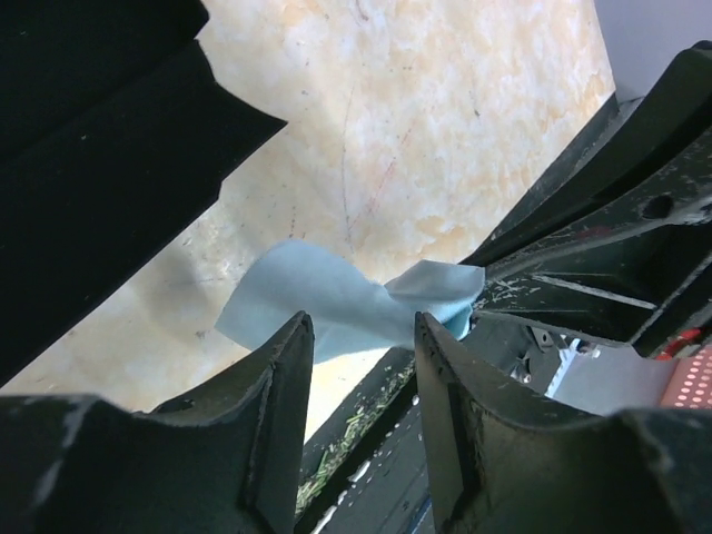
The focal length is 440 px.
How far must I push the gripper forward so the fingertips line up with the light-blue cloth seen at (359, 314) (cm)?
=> 0.8 cm
